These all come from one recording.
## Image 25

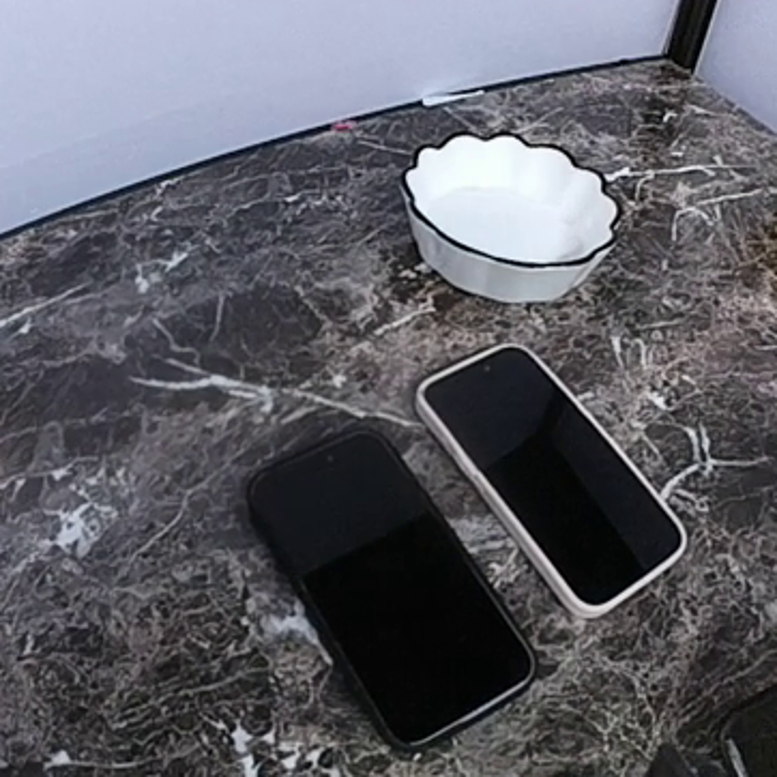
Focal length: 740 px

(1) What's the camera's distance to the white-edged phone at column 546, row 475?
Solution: 35.1 centimetres
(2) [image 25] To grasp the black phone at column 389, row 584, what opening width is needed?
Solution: 7.6 centimetres
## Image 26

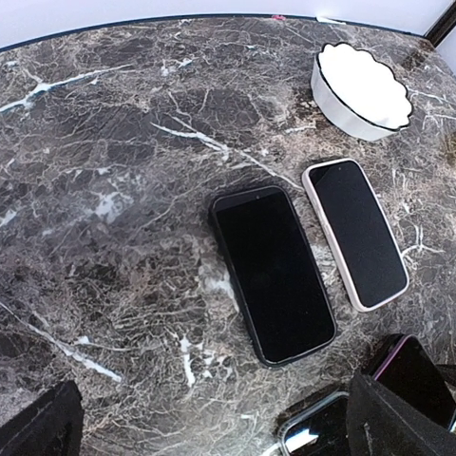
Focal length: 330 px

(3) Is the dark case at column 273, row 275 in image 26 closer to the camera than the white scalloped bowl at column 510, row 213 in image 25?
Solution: yes
